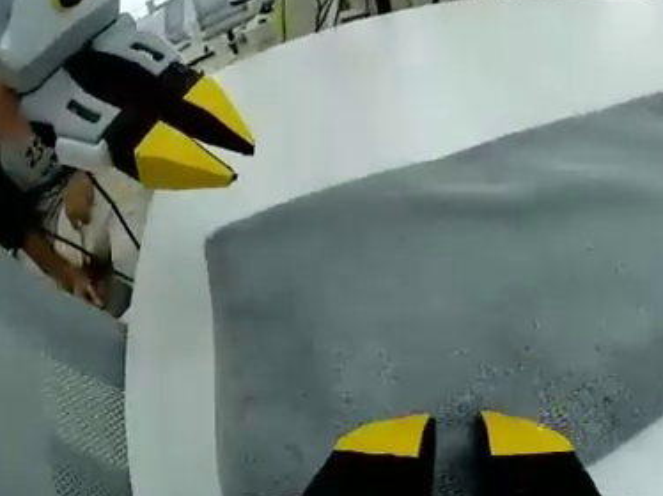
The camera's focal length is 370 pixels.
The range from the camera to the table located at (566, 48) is 33 cm.
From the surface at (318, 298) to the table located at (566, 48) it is 40 cm.
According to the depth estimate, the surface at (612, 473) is 9 cm from the camera.
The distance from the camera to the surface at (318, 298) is 19 cm.
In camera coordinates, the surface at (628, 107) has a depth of 23 cm.
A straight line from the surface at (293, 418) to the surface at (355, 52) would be 45 cm long.
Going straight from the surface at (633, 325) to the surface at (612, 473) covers 7 cm.
